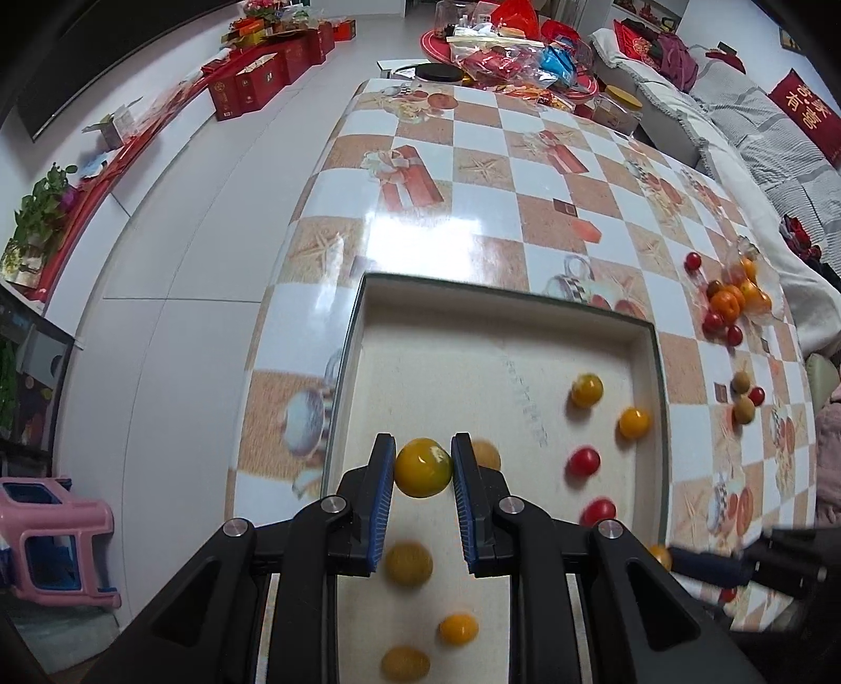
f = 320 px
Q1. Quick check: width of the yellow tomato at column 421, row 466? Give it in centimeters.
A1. 2.1 cm

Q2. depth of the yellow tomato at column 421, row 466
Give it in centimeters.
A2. 10.7 cm

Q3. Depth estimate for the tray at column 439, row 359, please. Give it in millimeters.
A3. 203 mm

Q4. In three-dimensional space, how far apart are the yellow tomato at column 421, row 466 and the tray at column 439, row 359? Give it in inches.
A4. 4.0 in

